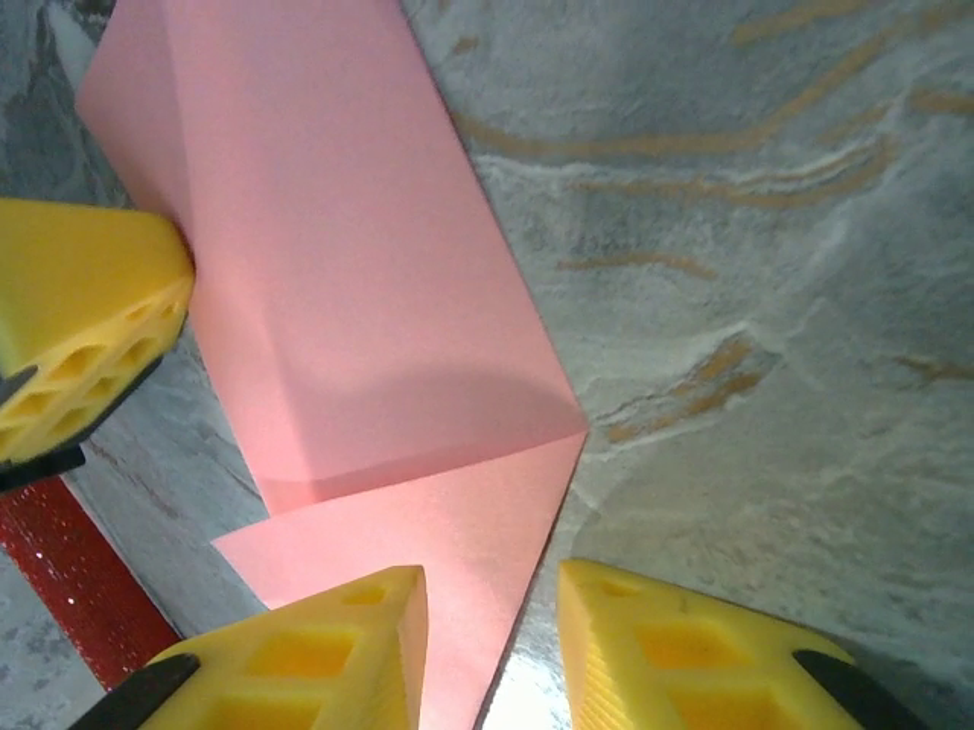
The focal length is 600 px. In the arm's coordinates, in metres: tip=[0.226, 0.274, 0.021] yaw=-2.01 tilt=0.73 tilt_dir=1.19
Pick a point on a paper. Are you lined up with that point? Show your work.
Paper: at (390, 384)
Going straight down, the gripper lands at: (523, 565)
Error right in the picture ≈ -0.028 m
Error up in the picture ≈ 0.026 m
Picture right, in the arm's axes = (cos(yaw), sin(yaw)) = (cos(-2.01), sin(-2.01)) = (-0.425, -0.905)
Picture up, in the arm's axes = (-sin(yaw), cos(yaw)) = (0.905, -0.425)
Move = error right × picture right + error up × picture up = -0.028 × (-0.425, -0.905) + 0.026 × (0.905, -0.425) = (0.035, 0.014) m
Goal = tip + move = (0.226, 0.274) + (0.035, 0.014) = (0.261, 0.288) m
Distance to move = √(0.035² + 0.014²) = 0.038 m
Lined up (within 0.02 m)? 0.038 ≥ 0.02, so no
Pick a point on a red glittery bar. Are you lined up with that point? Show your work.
Red glittery bar: at (58, 548)
Going straight down, the gripper lands at: (523, 565)
Error right in the picture ≈ -0.296 m
Error up in the picture ≈ -0.158 m, ignoring height (the point only appears above the landing spot because of the viewpoint)
Picture right, in the arm's axes = (cos(yaw), sin(yaw)) = (cos(-2.01), sin(-2.01)) = (-0.425, -0.905)
Picture up, in the arm's axes = (-sin(yaw), cos(yaw)) = (0.905, -0.425)
Move = error right × picture right + error up × picture up = -0.296 × (-0.425, -0.905) + (-0.158) × (0.905, -0.425) = (-0.017, 0.335) m
Goal = tip + move = (0.226, 0.274) + (-0.017, 0.335) = (0.209, 0.609) m
Distance to move = √((-0.017)² + 0.335²) = 0.335 m
Lined up (within 0.02 m)? 0.335 ≥ 0.02, so no
